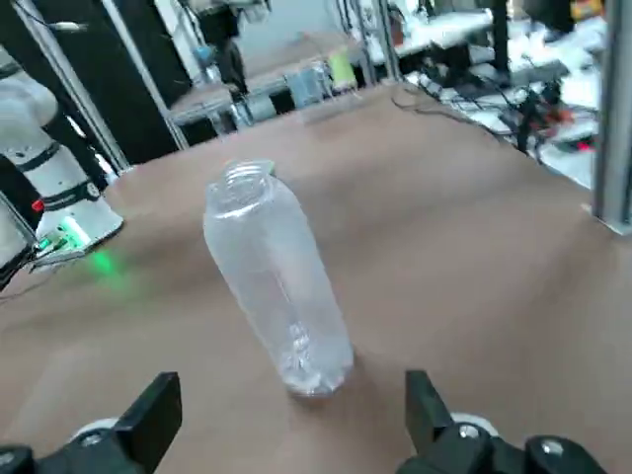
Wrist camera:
TCP correction for the bottle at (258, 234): 3.9 centimetres left, 4.1 centimetres up
the bottle along-axis distance ahead of gripper: 15.3 centimetres
